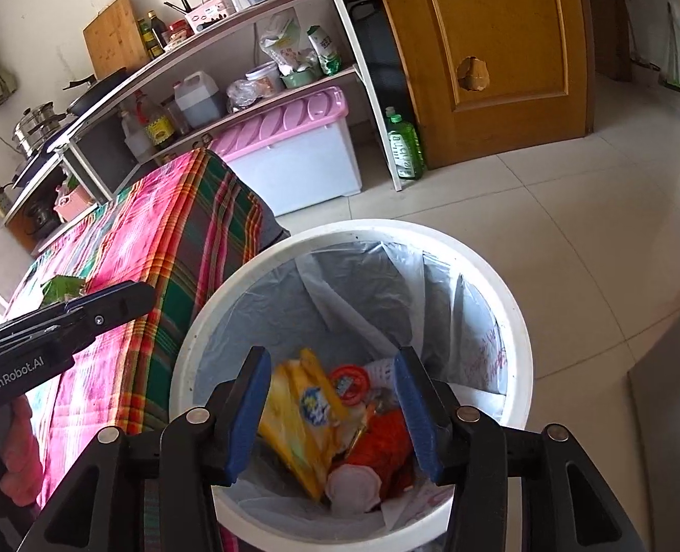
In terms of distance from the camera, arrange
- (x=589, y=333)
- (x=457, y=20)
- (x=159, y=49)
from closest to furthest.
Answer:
(x=589, y=333), (x=457, y=20), (x=159, y=49)

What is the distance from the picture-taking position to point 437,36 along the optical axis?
69.6cm

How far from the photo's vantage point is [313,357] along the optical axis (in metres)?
0.28

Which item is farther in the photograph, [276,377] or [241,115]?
[241,115]

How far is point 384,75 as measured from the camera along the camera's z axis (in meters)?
0.90

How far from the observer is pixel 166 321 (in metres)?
0.22

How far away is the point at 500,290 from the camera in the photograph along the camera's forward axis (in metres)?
0.17

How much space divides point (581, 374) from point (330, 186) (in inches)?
36.32

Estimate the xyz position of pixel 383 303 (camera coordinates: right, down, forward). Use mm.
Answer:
(41, 26, 298)

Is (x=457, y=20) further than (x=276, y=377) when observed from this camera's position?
Yes

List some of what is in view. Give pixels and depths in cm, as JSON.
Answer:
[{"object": "white bin", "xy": [518, 321], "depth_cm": 15.7}, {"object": "red-rimmed cup", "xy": [349, 383], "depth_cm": 30.1}, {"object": "yellow snack bag", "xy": [303, 414], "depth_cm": 25.0}]

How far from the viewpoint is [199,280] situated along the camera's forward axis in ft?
0.96

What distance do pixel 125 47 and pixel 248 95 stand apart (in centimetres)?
62.4

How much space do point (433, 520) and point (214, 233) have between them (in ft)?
1.19

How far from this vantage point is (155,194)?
0.36 metres

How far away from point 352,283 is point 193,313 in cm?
14.7

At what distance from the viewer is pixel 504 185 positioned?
2.936 ft

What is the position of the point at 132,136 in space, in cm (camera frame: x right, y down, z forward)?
(-84.6, -57.5, 99.2)
